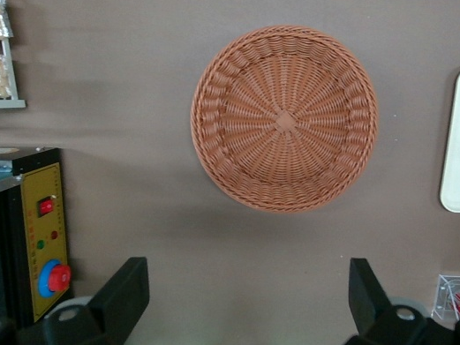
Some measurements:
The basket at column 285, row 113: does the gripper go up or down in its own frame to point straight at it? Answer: up
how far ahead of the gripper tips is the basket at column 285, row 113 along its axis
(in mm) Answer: roughly 426 millimeters
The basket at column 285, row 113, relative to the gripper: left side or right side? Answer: right
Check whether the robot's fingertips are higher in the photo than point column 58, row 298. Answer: yes
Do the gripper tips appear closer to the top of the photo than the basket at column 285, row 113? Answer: no
